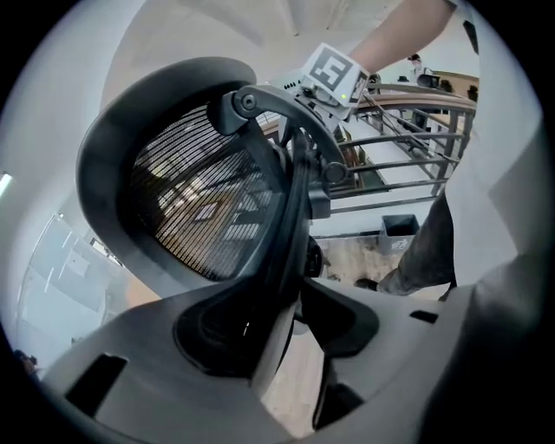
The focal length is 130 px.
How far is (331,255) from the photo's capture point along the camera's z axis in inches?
41.23

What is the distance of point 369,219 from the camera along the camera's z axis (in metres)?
0.984

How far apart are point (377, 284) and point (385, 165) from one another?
2.842 feet

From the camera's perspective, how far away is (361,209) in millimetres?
1009

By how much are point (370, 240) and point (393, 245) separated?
244 mm

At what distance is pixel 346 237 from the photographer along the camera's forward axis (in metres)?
1.118

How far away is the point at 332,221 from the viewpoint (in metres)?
1.167

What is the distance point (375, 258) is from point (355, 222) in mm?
350

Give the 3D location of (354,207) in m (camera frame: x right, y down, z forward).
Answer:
(0.685, -0.090, 1.034)

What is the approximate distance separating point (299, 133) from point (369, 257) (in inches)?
42.20

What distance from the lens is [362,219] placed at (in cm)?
101.4

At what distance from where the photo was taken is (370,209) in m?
0.986

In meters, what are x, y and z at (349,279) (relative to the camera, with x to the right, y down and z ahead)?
(0.560, 0.466, 0.852)

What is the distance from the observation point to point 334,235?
117.8cm

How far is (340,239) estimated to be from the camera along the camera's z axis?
1.112 meters

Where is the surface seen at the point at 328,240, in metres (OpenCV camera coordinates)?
(0.495, 0.214, 1.167)
